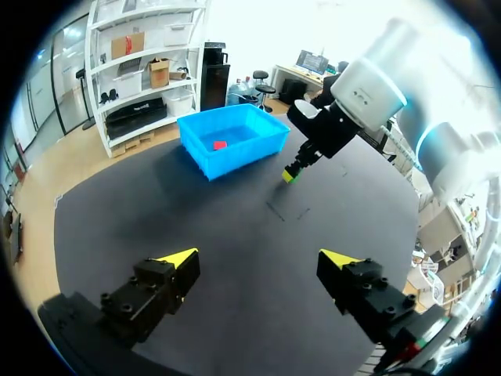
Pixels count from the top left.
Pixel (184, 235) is 0.0cm above the table.
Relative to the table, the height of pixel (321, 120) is 16.9cm.
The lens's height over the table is 25.0cm.
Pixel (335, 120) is 18.0cm above the table.
